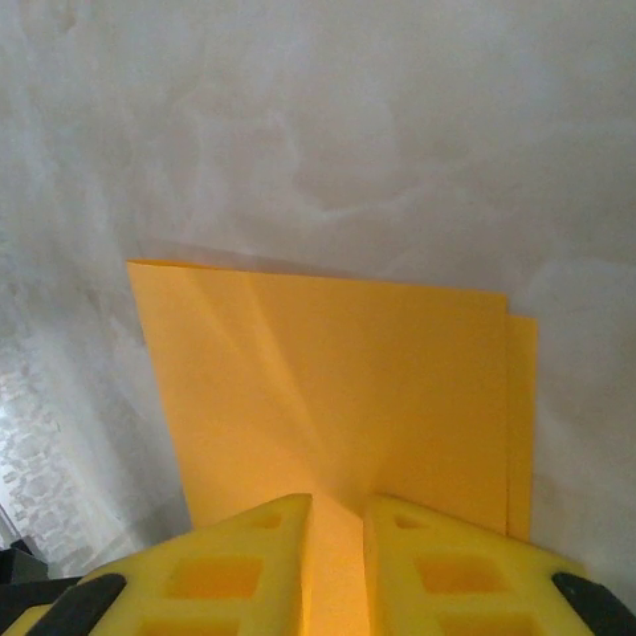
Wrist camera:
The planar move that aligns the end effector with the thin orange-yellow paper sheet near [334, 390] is 0.1 in to the left and 0.9 in up.
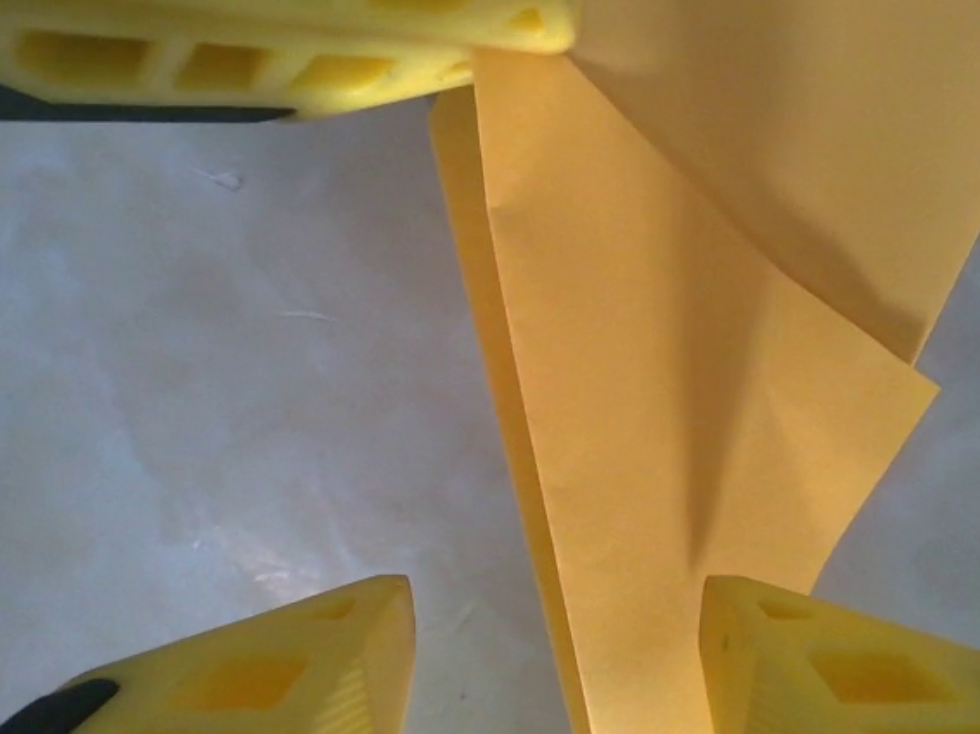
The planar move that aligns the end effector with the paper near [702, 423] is 0.9 in to the right and 0.5 in up.
